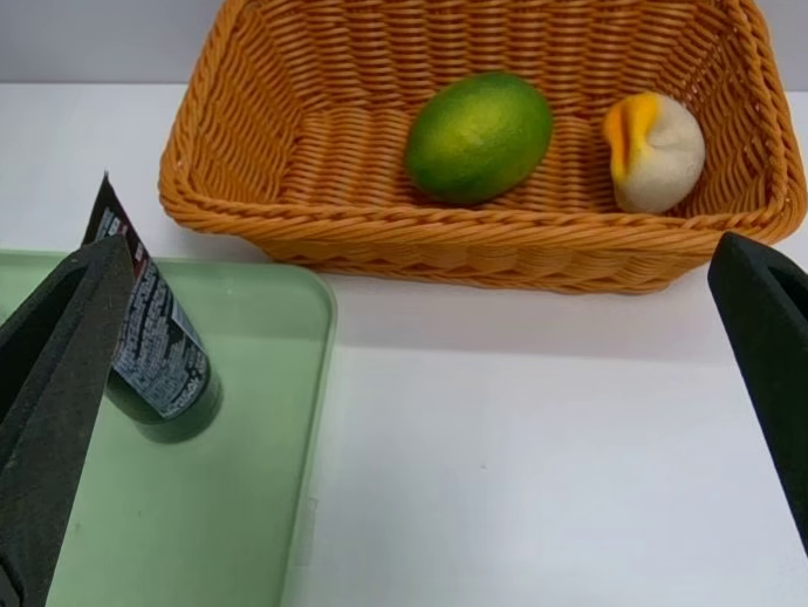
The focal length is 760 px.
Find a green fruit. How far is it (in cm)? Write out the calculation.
Location: (484, 125)
Endpoints: (408, 173), (547, 103)
Size in the image = √((547 − 408)² + (173 − 103)²) = 156 px
Real size ≈ 8.2 cm
Distance = focal length × real size ÷ size in the image = 760 × 8.2 ÷ 156 = 39.9 cm
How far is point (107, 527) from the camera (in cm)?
35.8
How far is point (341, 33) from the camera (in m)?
0.465
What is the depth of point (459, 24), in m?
0.451
